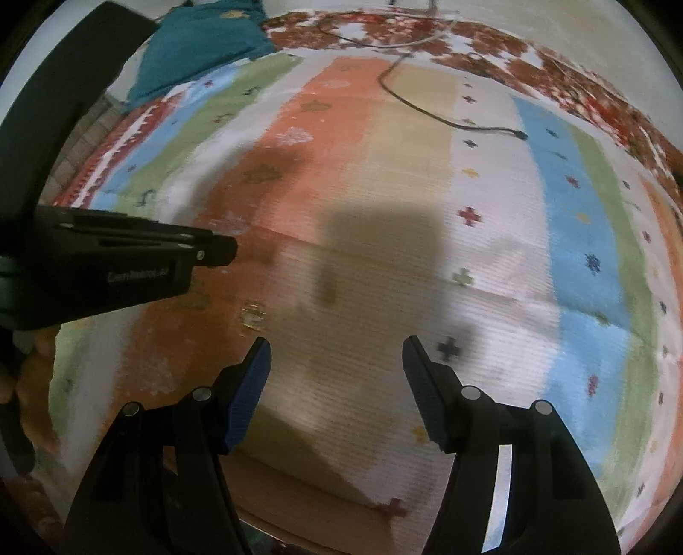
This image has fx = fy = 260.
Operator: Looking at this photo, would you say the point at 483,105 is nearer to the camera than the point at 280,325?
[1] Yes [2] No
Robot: 2
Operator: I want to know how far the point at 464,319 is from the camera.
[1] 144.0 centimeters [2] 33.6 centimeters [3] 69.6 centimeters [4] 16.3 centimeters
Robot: 4
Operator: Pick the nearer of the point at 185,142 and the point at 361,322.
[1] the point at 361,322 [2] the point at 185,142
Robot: 1
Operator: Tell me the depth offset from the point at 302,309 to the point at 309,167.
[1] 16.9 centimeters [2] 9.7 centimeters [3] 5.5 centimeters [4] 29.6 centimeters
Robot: 3
